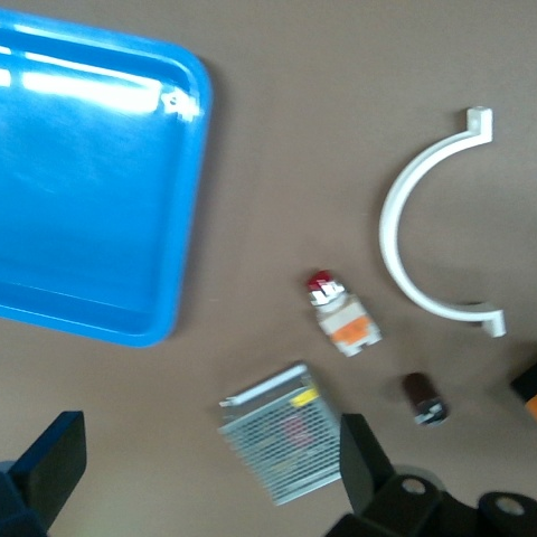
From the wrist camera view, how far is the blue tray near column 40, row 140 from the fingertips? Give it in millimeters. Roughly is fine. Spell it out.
Three hundred thirty-four millimetres
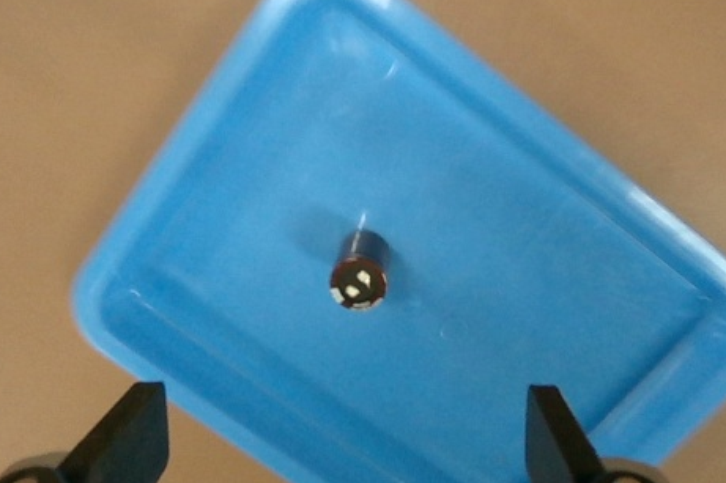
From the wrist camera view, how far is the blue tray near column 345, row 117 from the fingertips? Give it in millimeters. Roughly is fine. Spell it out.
Two hundred three millimetres
